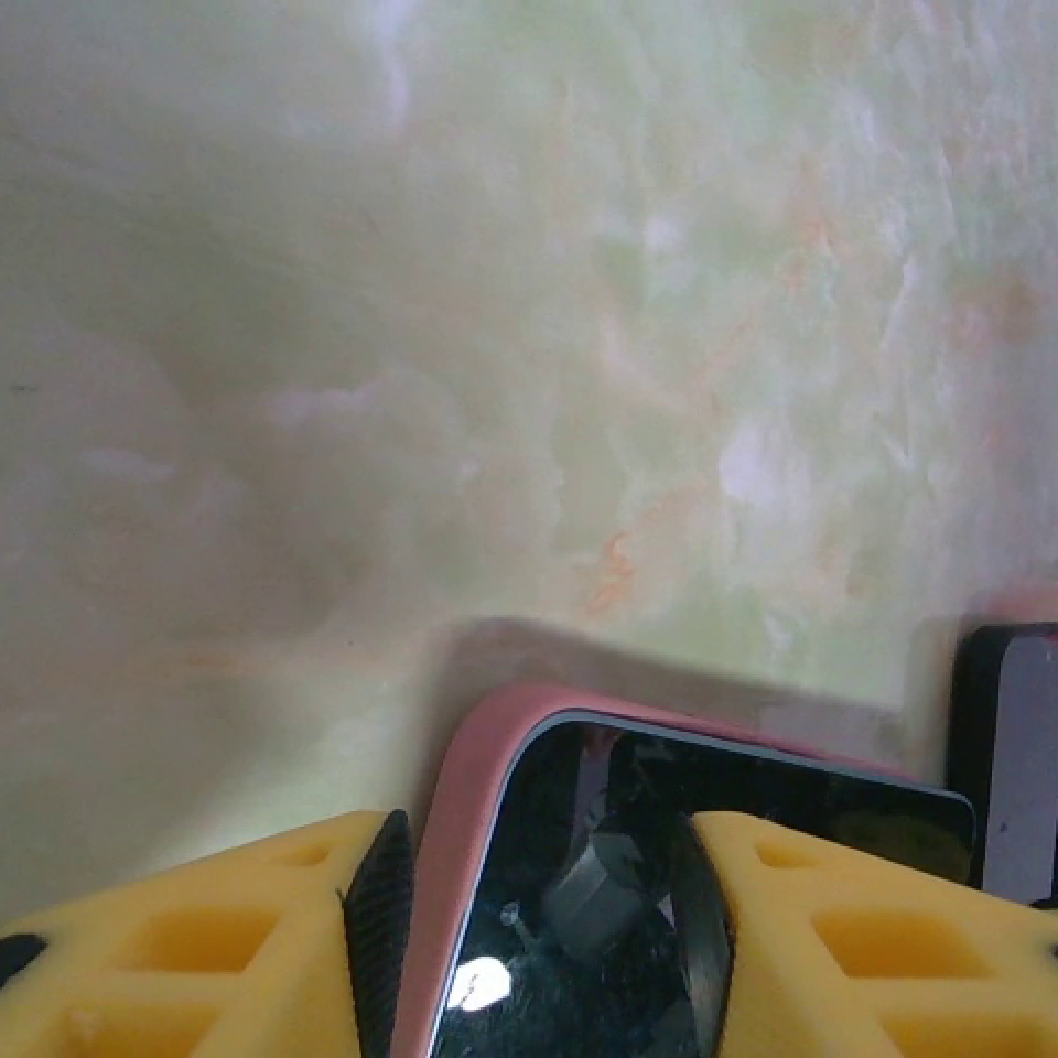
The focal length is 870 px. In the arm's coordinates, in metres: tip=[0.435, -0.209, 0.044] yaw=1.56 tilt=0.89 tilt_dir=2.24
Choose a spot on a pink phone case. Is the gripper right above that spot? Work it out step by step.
Pink phone case: pixel (461, 814)
Where the gripper would land: (397, 750)
Offset right in the image ≈ 0.004 m
Offset up in the image ≈ -0.007 m
Image right, in the arm's axes = (cos(yaw), sin(yaw)) = (cos(1.56), sin(1.56)) = (0.011, 1.000)
Image up, in the arm's axes = (-sin(yaw), cos(yaw)) = (-1.000, 0.011)
Move = offset right * image right + offset up * image up = 0.004 * (0.011, 1.000) + (-0.007) * (-1.000, 0.011) = (0.007, 0.004) m
New position = tip + move = (0.435, -0.209) + (0.007, 0.004) = (0.442, -0.205) m
Distance to move = sqrt(0.007^2 + 0.004^2) = 0.008 m
Lined up (within 0.02 m)? 0.008 < 0.02, so yes
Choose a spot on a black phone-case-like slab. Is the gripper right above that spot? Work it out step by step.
Black phone-case-like slab: pixel (1019, 750)
Where the gripper would land: (397, 750)
Offset right in the image ≈ 0.206 m
Offset up in the image ≈ -0.033 m
Image right, in the arm's axes = (cos(yaw), sin(yaw)) = (cos(1.56), sin(1.56)) = (0.011, 1.000)
Image up, in the arm's axes = (-sin(yaw), cos(yaw)) = (-1.000, 0.011)
Move = offset right * image right + offset up * image up = 0.206 * (0.011, 1.000) + (-0.033) * (-1.000, 0.011) = (0.035, 0.206) m
New position = tip + move = (0.435, -0.209) + (0.035, 0.206) = (0.470, -0.003) m
Distance to move = sqrt(0.035^2 + 0.206^2) = 0.209 m
Lined up (within 0.02 m)? 0.209 >= 0.02, so no
